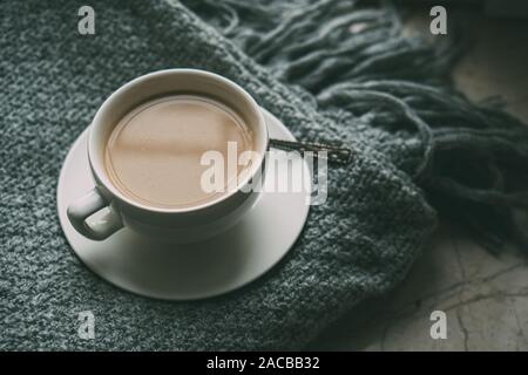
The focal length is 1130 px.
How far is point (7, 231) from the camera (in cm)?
71.4
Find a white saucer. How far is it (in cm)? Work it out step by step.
Location: (189, 258)
Opposite edges: (67, 239), (295, 239)
Apparent size = 295 - 67 = 228 px
Real size: about 14.0 cm
Distance = focal length * real size / apparent size = 1130 * 14.0 / 228 = 69.4 cm
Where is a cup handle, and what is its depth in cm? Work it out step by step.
Location: (89, 210)
Opposite edges: (72, 203), (115, 231)
Apparent size = sqrt((115 - 72)^2 + (231 - 203)^2) = 51 px
Real size: about 3.0 cm
Distance = focal length * real size / apparent size = 1130 * 3.0 / 51 = 66.5 cm
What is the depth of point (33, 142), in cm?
74.0
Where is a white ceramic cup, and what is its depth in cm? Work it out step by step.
Location: (151, 215)
Opposite edges: (90, 238), (243, 90)
Apparent size = sqrt((243 - 90)^2 + (238 - 90)^2) = 213 px
Real size: about 12.6 cm
Distance = focal length * real size / apparent size = 1130 * 12.6 / 213 = 66.8 cm
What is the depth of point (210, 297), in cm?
68.6
